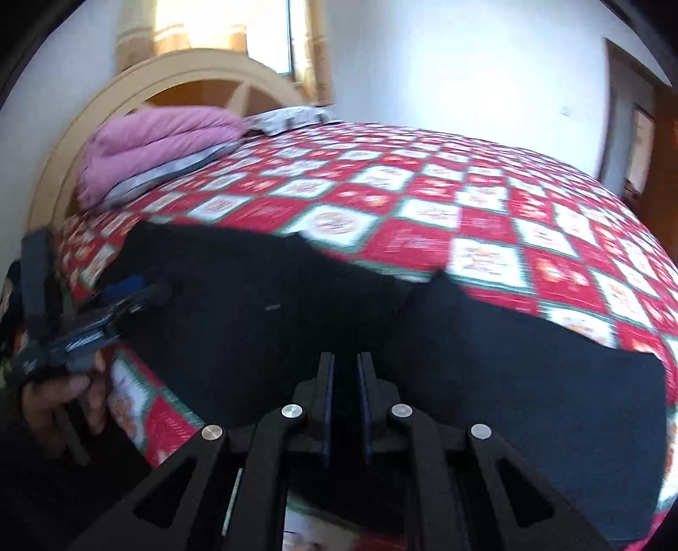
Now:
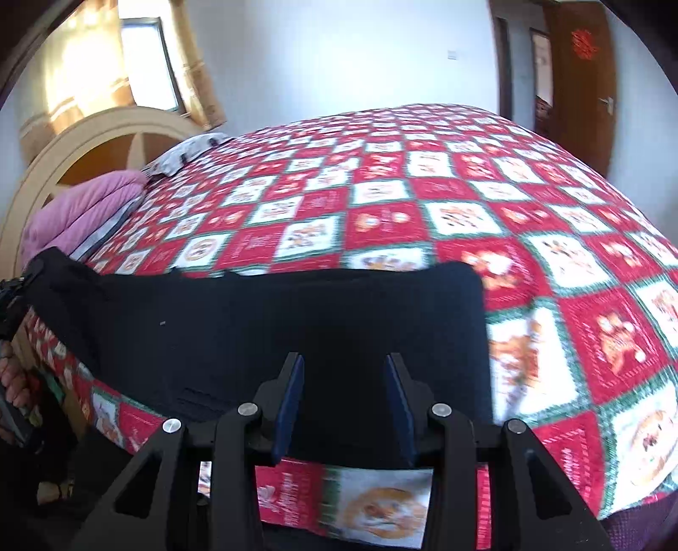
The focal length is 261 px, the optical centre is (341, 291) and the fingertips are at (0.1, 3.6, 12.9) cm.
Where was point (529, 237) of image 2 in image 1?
[667, 339]
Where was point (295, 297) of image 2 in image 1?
[517, 345]
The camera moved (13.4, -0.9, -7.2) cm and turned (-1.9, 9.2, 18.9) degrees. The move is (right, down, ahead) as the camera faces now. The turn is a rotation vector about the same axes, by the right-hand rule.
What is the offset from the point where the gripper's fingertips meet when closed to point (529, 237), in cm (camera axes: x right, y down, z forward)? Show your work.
In image 1: (667, 339)
Lens distortion: too large to triangulate
Depth by eye ~ 22.3 cm
Right of the camera ~ 20.2 cm
Down from the camera ~ -5.9 cm
From the fingertips = (right, down, depth) - fingertips = (20.2, -5.9, 22.3) - (0.1, 3.6, 12.9) = (20.1, -9.5, 9.4) cm
Between the fingers? no
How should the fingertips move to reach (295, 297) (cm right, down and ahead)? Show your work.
In image 1: (517, 345)
Lens distortion: too large to triangulate
Depth by eye ~ 22.5 cm
Right of the camera = (x - centre x) * depth / focal length = (295 - 341) * 22.5 / 261 = -4.0 cm
Down from the camera = (y - centre y) * depth / focal length = (297 - 291) * 22.5 / 261 = 0.5 cm
From the fingertips = (right, down, depth) - fingertips = (-4.0, 0.5, 22.5) - (0.1, 3.6, 12.9) = (-4.1, -3.1, 9.6) cm
Between the fingers? no
